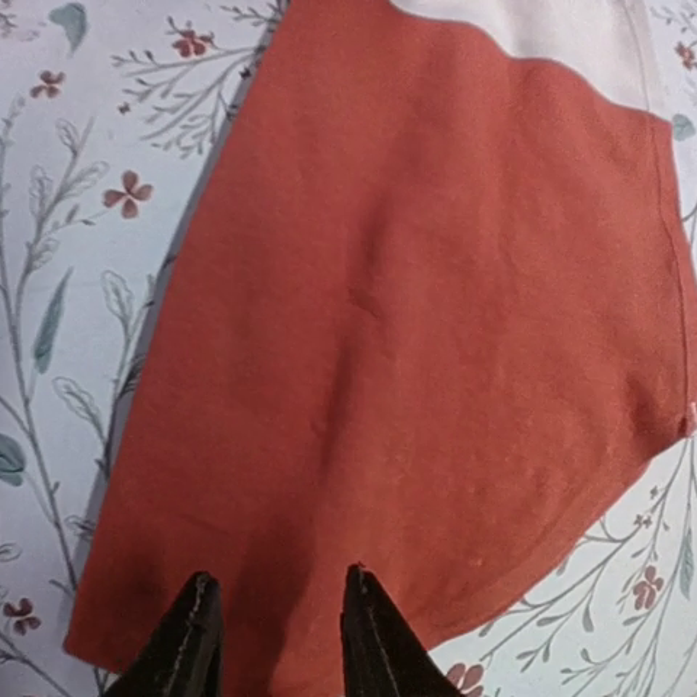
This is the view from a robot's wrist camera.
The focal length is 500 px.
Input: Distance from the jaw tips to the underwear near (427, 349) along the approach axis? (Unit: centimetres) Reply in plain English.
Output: Roughly 5.1cm.
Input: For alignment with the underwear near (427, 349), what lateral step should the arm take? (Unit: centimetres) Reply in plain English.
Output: Roughly 3.8cm right.
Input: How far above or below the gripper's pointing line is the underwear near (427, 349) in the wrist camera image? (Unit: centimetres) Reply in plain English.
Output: Just 3.1cm up.
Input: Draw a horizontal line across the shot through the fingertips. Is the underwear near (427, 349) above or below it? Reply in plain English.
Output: The underwear near (427, 349) appears above the fingertips in the shot.
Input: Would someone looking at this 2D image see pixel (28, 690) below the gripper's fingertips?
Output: Yes.
